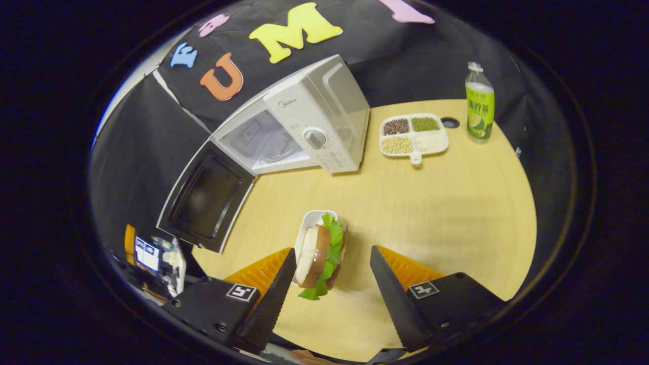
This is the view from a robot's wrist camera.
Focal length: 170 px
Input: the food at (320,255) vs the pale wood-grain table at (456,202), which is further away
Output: The pale wood-grain table
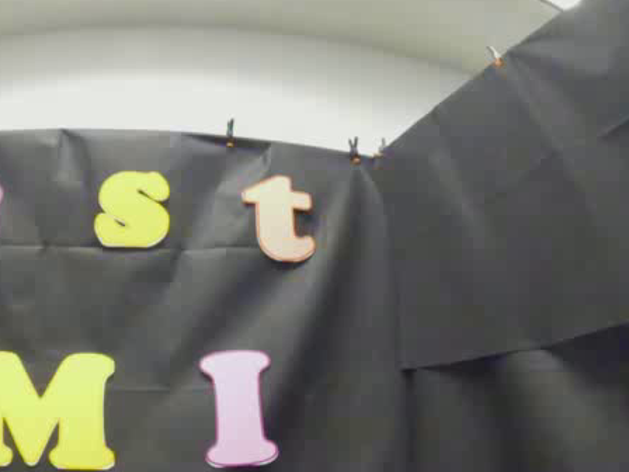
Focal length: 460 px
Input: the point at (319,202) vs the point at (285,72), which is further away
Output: The point at (285,72)
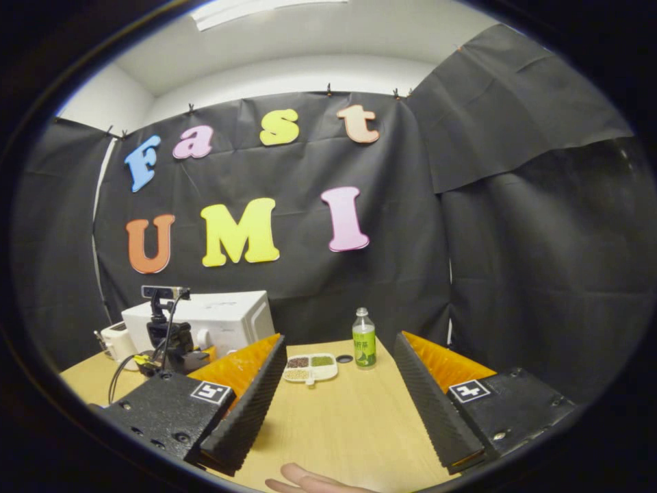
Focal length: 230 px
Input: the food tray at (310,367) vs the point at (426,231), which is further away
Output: The point at (426,231)
